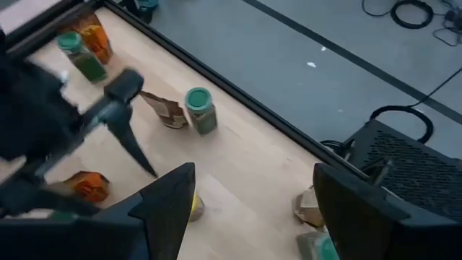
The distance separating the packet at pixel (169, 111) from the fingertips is three hundred forty-one millimetres.
